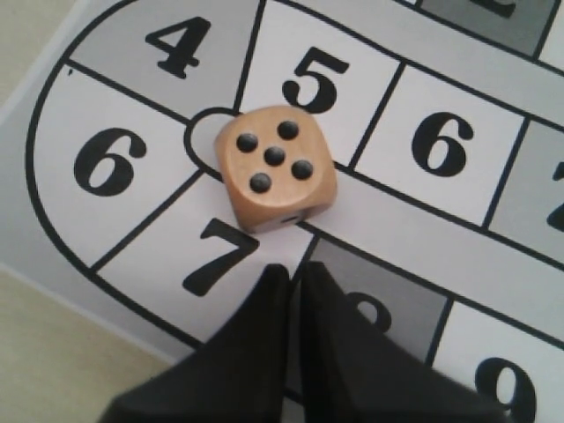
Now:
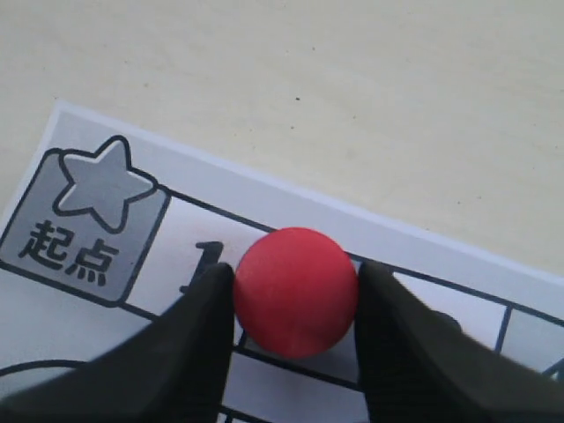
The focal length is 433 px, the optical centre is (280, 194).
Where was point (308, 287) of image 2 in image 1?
out of view
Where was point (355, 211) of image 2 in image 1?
out of view
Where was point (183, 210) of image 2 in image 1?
out of view
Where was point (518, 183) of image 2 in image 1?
out of view
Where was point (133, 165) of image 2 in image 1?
out of view
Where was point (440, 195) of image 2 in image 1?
out of view
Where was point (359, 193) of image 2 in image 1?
out of view
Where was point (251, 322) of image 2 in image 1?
moved
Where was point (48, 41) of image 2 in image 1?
out of view
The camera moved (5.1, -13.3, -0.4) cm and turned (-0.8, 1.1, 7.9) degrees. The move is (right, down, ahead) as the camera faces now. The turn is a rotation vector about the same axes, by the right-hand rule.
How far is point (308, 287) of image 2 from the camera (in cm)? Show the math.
In image 1: out of view, so can't triangulate
Depth ≈ 10.7 cm
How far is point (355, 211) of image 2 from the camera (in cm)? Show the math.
In image 1: out of view, so can't triangulate
Depth ≈ 17.5 cm
